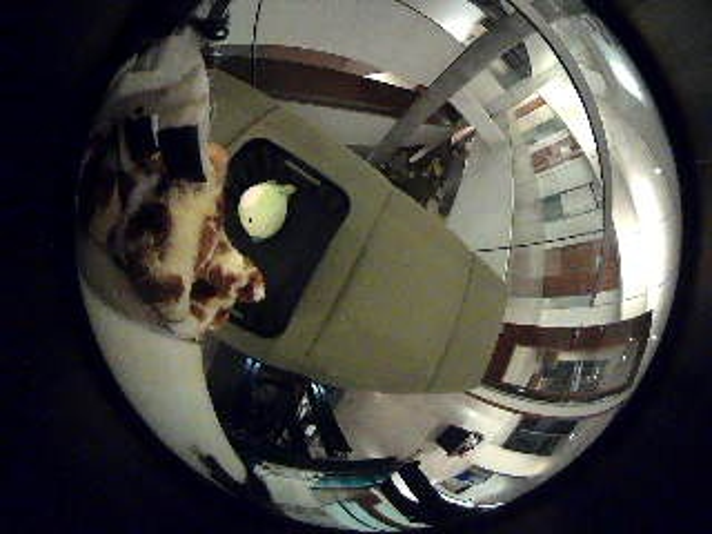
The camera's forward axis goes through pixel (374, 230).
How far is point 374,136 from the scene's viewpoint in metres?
4.713

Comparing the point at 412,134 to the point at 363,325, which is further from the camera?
the point at 412,134

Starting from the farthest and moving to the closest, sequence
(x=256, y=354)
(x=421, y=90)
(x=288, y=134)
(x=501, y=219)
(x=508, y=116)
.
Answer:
1. (x=508, y=116)
2. (x=421, y=90)
3. (x=501, y=219)
4. (x=288, y=134)
5. (x=256, y=354)

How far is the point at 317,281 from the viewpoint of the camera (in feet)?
1.490

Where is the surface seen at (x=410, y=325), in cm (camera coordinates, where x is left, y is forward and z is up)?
(-13.0, 55.9, -36.8)

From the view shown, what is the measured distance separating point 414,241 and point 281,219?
0.475 meters

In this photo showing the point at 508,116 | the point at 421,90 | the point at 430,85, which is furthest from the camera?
the point at 508,116

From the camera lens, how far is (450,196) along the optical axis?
4.666m

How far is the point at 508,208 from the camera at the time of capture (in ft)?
8.276

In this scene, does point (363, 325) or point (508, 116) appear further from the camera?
point (508, 116)

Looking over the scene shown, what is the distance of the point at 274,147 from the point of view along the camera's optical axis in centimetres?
33.6

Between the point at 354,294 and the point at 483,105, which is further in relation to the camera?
the point at 483,105

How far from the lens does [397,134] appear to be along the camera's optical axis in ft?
15.378

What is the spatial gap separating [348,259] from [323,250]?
16.9cm

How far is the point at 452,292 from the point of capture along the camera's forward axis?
686mm

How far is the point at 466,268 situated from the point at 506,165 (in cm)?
387.8

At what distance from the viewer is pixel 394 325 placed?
53.2 centimetres

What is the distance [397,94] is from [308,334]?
584.1 cm

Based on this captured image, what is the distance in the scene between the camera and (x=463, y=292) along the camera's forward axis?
72.1cm

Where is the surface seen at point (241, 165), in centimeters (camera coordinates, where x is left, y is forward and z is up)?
(33.3, 32.4, 15.3)

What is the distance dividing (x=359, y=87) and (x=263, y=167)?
16.421 ft

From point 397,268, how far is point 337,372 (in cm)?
41.2

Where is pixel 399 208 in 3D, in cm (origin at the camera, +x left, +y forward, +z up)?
(-9.2, 63.9, 7.5)
